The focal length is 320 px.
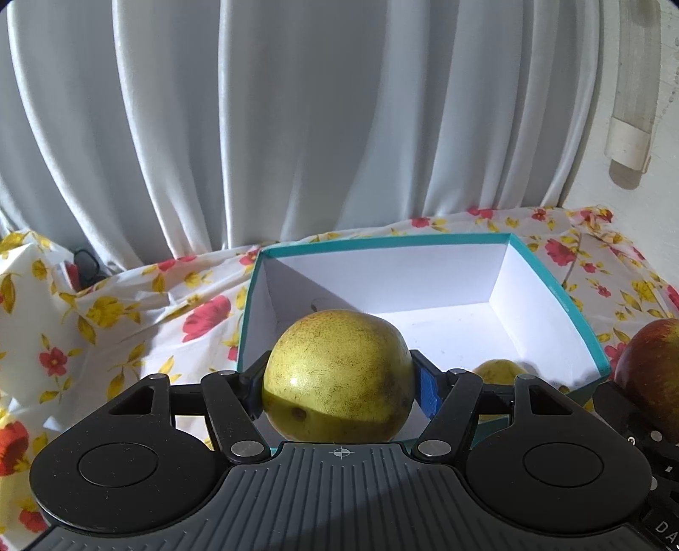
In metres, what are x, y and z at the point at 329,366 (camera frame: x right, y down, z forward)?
(-0.003, 0.028, 0.101)

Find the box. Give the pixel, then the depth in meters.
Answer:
(425, 271), 0.352 meters

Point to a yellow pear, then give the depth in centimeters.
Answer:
(338,377), 10.0 centimeters

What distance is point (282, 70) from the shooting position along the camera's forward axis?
33.5cm

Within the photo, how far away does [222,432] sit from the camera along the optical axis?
6.5cm

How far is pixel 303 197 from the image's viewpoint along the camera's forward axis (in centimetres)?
47.5

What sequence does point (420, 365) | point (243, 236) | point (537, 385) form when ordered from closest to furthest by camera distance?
point (537, 385)
point (420, 365)
point (243, 236)

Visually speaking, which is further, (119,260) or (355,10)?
(119,260)

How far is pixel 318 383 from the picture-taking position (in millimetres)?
100

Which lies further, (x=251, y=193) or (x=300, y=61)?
(x=251, y=193)

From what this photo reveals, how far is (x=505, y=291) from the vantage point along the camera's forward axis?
35.2 cm

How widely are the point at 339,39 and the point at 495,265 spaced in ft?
1.171

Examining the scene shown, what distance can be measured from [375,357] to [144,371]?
33.5 cm

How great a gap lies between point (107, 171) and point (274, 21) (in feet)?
1.065

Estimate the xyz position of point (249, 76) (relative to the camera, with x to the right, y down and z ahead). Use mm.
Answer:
(-110, -250, 319)

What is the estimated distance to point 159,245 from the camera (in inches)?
18.30

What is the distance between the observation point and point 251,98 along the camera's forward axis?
34.0 centimetres

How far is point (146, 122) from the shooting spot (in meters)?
0.304

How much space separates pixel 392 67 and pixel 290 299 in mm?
353
